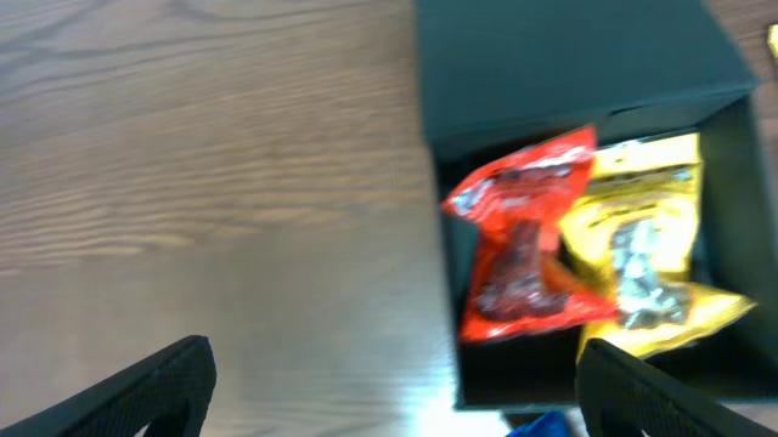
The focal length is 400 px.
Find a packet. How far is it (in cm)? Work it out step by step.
Location: (630, 223)
Endpoints: (609, 148), (672, 347)
Apparent size = √((672 − 609)² + (347 − 148)²) = 209 px
True size ≈ 14.6 cm
Depth = focal length × true size ÷ apparent size = 400 × 14.6 ÷ 209 = 27.9 cm
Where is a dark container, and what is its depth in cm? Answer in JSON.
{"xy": [550, 66], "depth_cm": 27.0}
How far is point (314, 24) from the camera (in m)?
0.38
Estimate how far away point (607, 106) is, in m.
0.25
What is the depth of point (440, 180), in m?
0.32
